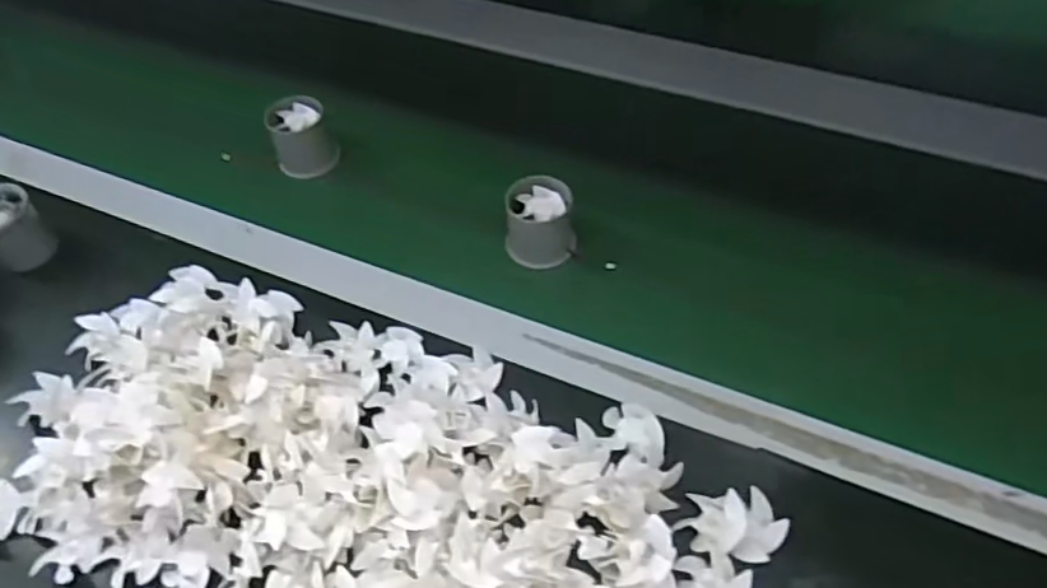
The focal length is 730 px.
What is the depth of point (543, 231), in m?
0.555
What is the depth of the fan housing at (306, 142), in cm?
66.1
